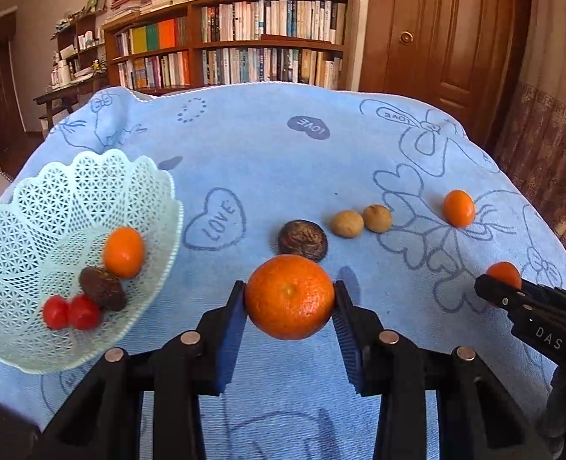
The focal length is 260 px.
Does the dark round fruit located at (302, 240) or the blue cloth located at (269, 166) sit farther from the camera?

The blue cloth is deeper.

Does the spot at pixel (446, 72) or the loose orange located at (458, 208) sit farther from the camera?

The spot at pixel (446, 72) is deeper.

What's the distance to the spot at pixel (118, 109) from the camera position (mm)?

About 319 mm.

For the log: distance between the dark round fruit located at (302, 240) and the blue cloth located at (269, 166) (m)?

Around 0.132 m.

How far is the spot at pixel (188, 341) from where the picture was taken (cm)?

The camera is 7.4 cm from the spot at pixel (188, 341).

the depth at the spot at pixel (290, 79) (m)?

Estimated at 1.119 m.

